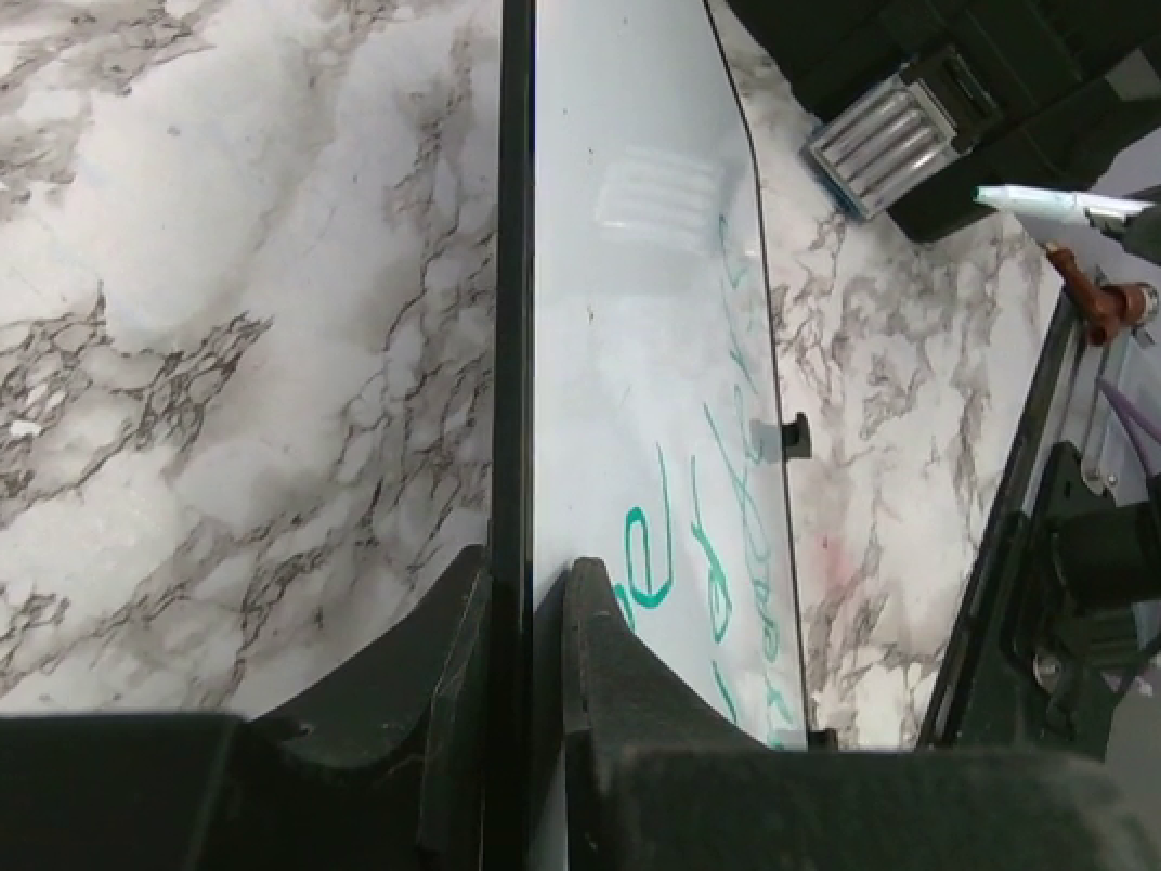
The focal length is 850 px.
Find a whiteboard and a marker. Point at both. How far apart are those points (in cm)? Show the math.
Whiteboard: at (657, 479), depth ≈ 21.0 cm
Marker: at (1071, 209), depth ≈ 26.4 cm
Difference across the image ≈ 16.1 cm
Depth difference = 26.4 - 21.0 = 5.4 cm
Straight-line distance = √(difference across the image² + depth difference²) = √(16.1² + 5.4²) = 17.0 cm
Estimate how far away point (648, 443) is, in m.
0.21
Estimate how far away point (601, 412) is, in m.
0.18
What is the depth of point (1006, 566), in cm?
53.8
